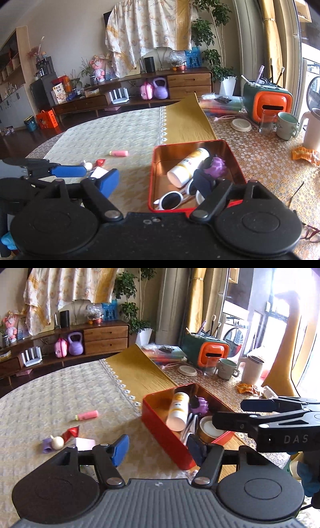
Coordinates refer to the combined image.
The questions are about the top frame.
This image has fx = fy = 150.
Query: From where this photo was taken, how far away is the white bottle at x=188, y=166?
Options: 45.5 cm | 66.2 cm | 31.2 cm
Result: 31.2 cm
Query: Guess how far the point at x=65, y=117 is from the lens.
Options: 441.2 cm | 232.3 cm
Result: 232.3 cm
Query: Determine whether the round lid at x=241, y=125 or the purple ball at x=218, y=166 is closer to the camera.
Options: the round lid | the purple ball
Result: the purple ball
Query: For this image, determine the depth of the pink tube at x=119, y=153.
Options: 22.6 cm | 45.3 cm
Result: 45.3 cm
